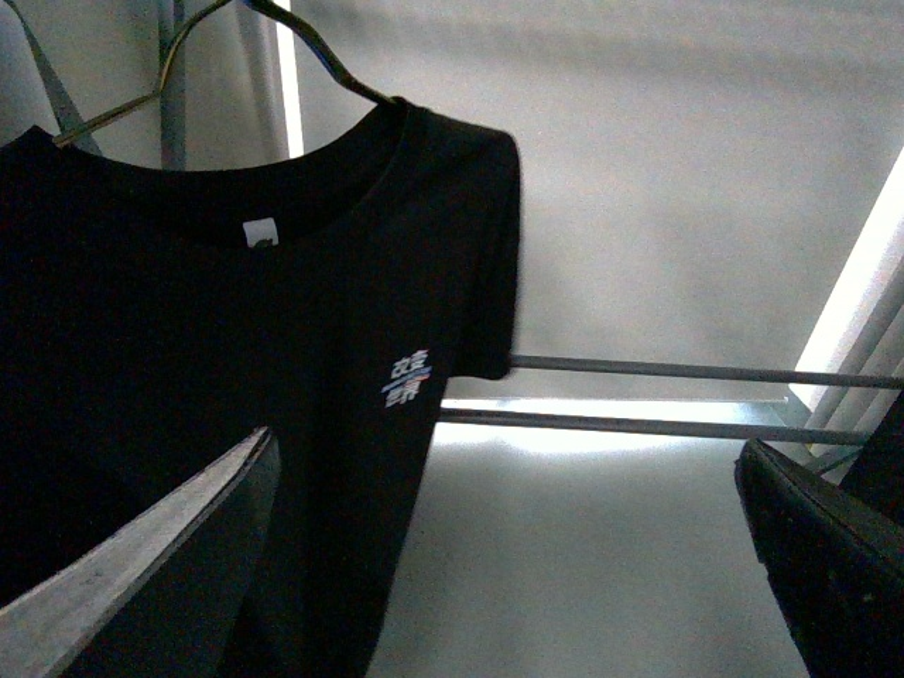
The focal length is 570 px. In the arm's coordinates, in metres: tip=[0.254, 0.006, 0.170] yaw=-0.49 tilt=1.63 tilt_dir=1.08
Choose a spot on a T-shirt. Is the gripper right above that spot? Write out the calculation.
T-shirt: at (308, 295)
Going straight down, the gripper lands at: (500, 537)
Error right in the image: about -0.085 m
Error up in the image: about 0.202 m
Image right, in the arm's axes = (cos(yaw), sin(yaw)) = (cos(-0.49), sin(-0.49)) = (0.882, -0.471)
Image up, in the arm's axes = (-sin(yaw), cos(yaw)) = (0.471, 0.882)
Move = error right * image right + error up * image up = -0.085 * (0.882, -0.471) + 0.202 * (0.471, 0.882) = (0.020, 0.218) m
Target = tip + move = (0.254, 0.006) + (0.020, 0.218) = (0.274, 0.224) m
Distance to move = sqrt(0.020^2 + 0.218^2) = 0.219 m
Lined up (within 0.02 m)? 0.219 >= 0.02, so no
